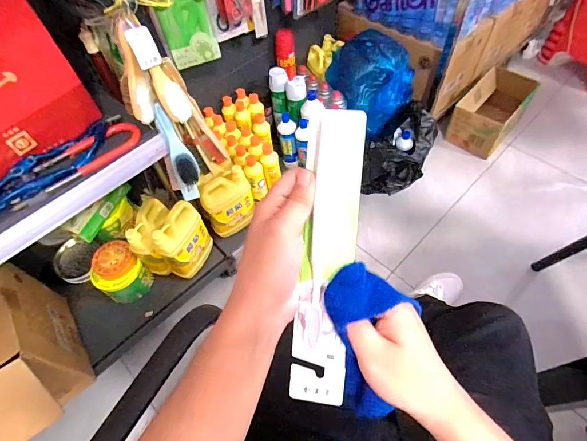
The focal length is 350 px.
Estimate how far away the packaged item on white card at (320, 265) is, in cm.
28.7
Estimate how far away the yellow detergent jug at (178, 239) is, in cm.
96.7
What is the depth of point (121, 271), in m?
0.943
